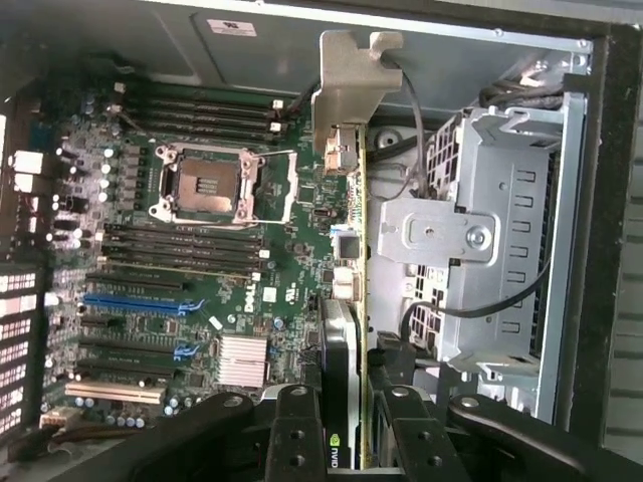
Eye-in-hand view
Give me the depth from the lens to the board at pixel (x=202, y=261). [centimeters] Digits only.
36.6
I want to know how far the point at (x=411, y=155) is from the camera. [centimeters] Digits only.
39.2
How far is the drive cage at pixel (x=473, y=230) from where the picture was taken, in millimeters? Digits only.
294
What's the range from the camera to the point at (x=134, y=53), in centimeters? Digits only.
32.2
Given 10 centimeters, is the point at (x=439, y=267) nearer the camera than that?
No
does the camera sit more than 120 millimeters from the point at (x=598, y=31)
Yes
